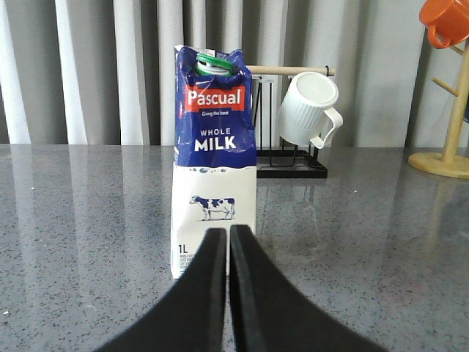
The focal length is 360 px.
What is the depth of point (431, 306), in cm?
30.9
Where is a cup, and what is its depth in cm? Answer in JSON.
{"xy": [311, 95], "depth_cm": 54.7}
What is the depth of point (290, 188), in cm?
55.6
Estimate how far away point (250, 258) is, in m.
0.091
